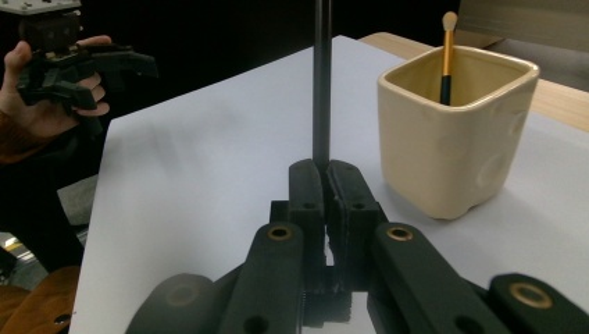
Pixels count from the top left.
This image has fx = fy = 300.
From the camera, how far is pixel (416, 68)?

24.1cm

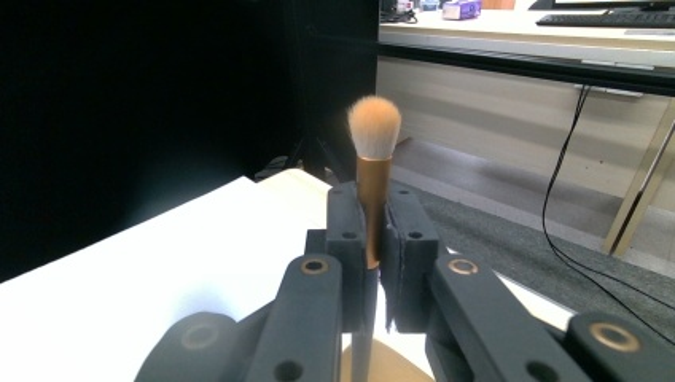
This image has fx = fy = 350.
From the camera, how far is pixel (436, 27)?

129.8cm

